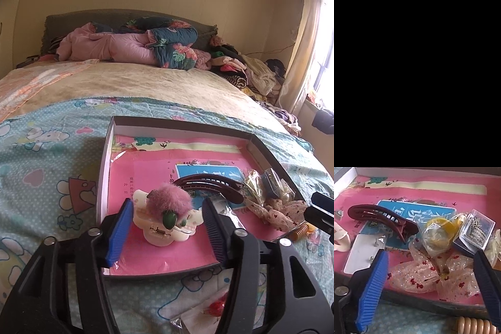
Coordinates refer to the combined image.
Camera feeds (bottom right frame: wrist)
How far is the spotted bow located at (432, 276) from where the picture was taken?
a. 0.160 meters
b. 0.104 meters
a. 0.160 meters
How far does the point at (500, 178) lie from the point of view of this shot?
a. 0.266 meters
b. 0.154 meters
a. 0.266 meters
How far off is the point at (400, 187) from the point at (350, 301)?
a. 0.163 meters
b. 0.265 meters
b. 0.265 meters
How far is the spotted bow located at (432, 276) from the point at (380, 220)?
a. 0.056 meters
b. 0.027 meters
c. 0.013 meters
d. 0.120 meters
d. 0.120 meters
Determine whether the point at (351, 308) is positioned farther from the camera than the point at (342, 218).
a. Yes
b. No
b. No
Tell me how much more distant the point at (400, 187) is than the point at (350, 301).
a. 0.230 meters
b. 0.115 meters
a. 0.230 meters
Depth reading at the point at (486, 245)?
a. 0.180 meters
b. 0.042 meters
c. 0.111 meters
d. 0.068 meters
a. 0.180 meters
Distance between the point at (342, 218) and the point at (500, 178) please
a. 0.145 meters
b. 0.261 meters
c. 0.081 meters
b. 0.261 meters
